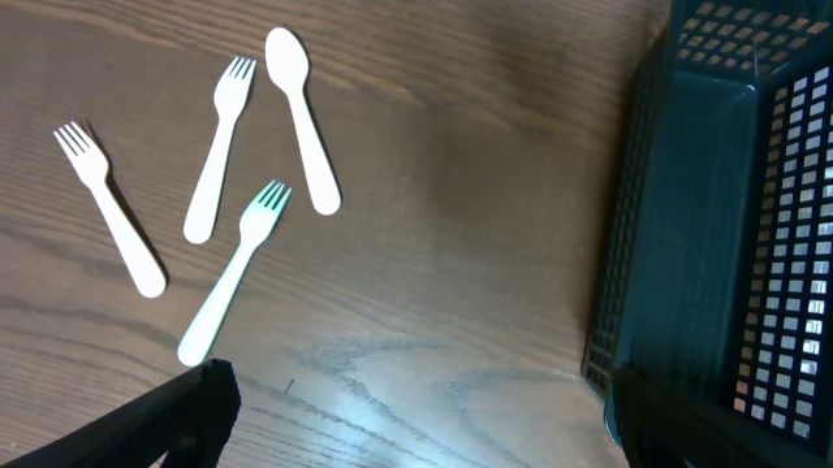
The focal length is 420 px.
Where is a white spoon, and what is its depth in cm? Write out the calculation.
Position in the image: (288, 63)
Endpoints: (278, 27), (325, 215)
Size in pixels = √((325 - 278)² + (215 - 27)²) = 194 px
Actual size ≈ 16.5 cm
Distance = focal length · actual size / size in pixels = 420 · 16.5 / 194 = 35.7 cm
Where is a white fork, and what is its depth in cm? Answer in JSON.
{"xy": [85, 155], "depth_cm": 34.8}
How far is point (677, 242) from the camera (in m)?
0.325
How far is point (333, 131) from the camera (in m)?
0.347
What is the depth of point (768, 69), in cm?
31.7
